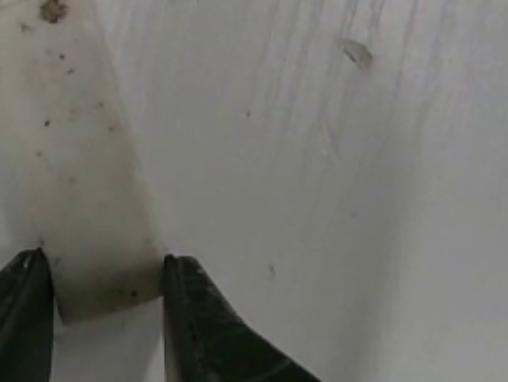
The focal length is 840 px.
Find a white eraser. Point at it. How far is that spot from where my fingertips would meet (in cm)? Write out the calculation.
Where the fingertips would meet: at (103, 272), depth ≈ 14.9 cm
White eraser: at (41, 52), depth ≈ 14.3 cm
Ahead = object depth − fingertip depth = 14.3 − 14.9 = -0.6 cm
Right of the fingertips ≈ -1.0 cm
Down from the fingertips ≈ -3.8 cm
Total distance = √(ahead² + right² + down²) = √((-0.6)² + (-1.0)² + (-3.8)²) = 4.0 cm
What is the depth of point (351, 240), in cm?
15.8
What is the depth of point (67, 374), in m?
0.16
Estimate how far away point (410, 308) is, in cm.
16.2
